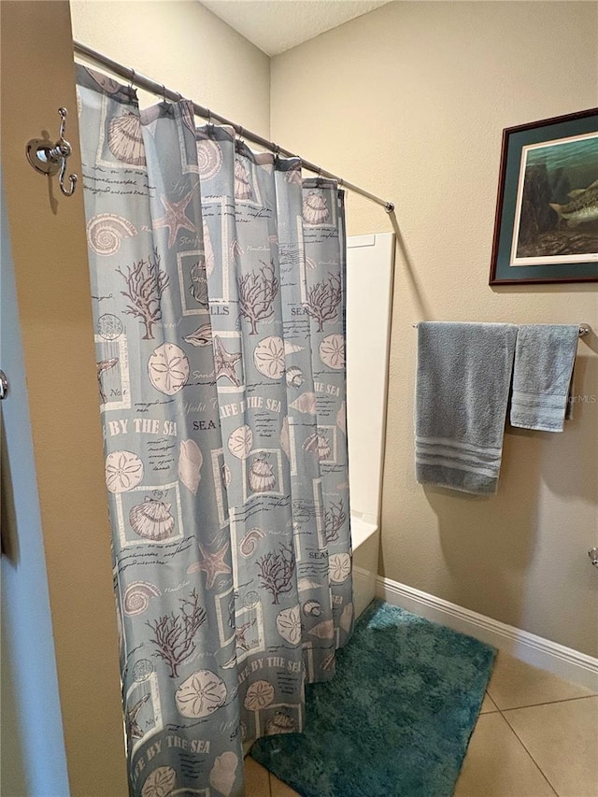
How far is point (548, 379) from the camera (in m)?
1.445
